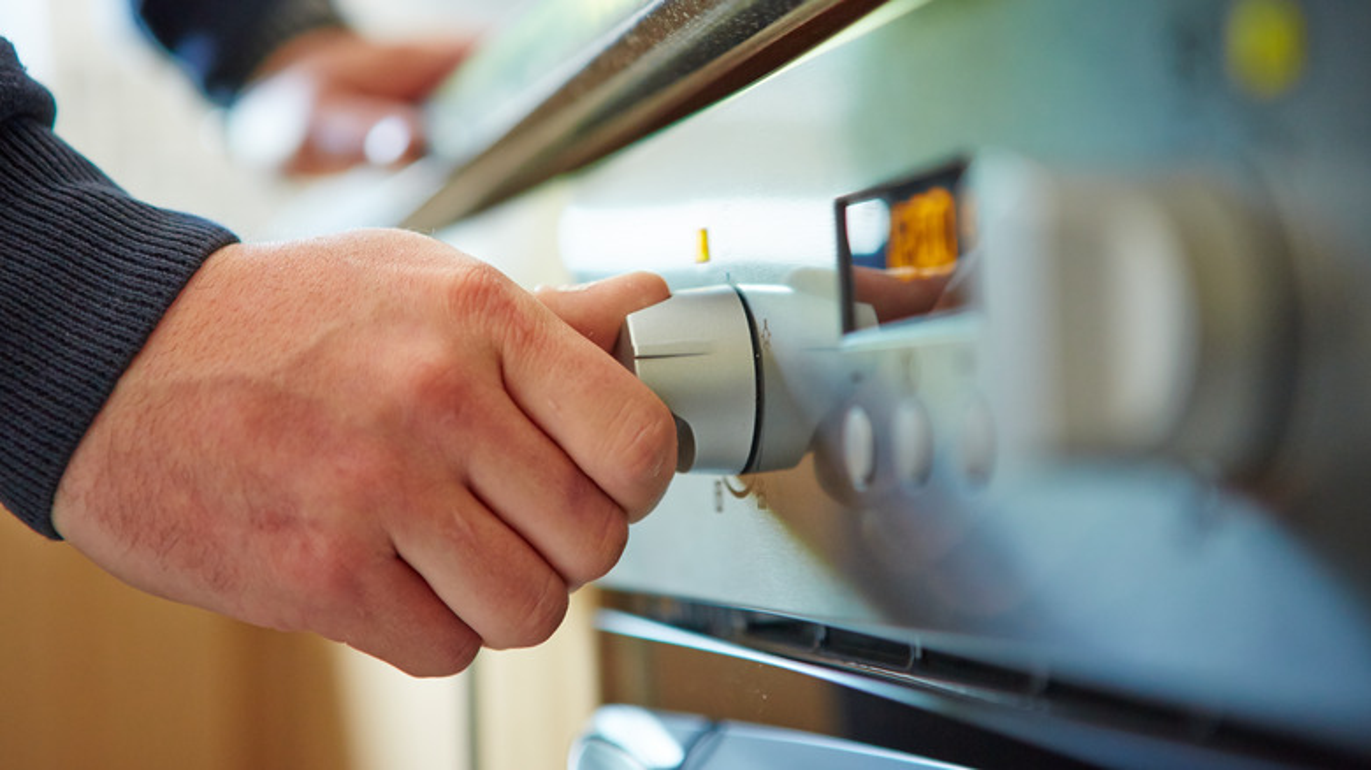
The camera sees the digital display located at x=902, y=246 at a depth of 26.6 cm.
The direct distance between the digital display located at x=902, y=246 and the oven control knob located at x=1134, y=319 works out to 5.6 cm.
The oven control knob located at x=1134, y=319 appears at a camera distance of 21.9 cm.
